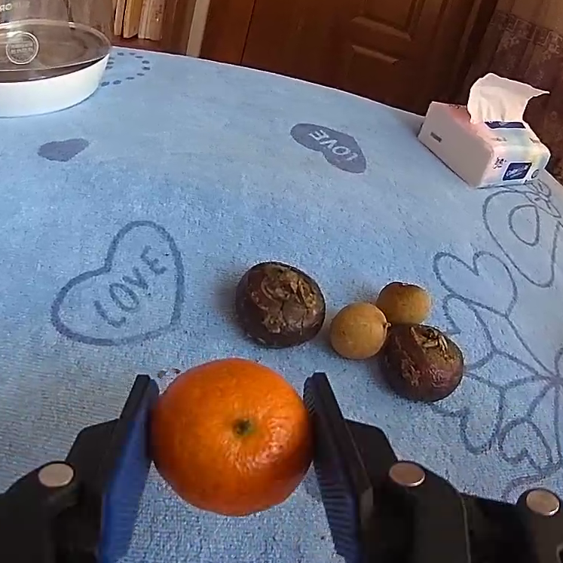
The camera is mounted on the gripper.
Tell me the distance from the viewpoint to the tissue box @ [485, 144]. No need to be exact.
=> about 14 inches
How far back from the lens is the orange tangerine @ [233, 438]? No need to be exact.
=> about 4 inches
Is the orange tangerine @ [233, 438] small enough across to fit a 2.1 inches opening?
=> yes
